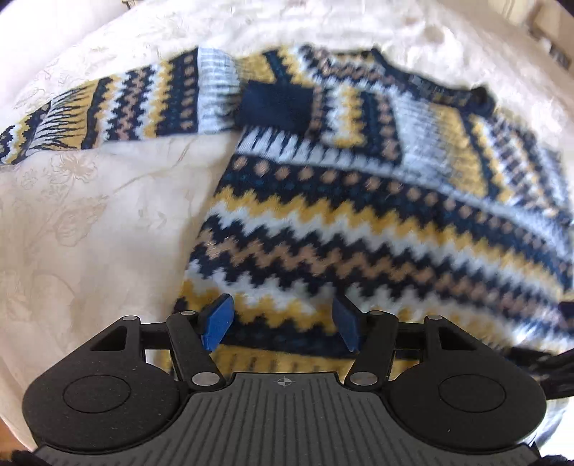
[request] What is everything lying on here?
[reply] It is lying on a pale, cream-coloured cloth with a stitched pattern.
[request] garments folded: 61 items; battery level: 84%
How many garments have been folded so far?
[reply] 61 items
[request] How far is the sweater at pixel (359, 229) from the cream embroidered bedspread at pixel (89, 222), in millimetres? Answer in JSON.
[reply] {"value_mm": 199}
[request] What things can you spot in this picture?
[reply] a patterned knit garment, a pale bedspread, a black gripper with blue fingertips
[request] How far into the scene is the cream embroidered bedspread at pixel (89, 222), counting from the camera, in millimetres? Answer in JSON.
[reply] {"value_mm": 167}
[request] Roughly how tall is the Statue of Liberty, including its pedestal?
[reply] about 93 metres
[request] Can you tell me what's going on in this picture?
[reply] A black gripper with two blue fingertips is held over a zigzag-striped knit garment that is partly folded, with one sleeve stretched out to the left.
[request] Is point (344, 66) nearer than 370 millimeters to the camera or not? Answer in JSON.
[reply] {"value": true}
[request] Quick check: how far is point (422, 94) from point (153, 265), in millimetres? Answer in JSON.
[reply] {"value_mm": 321}
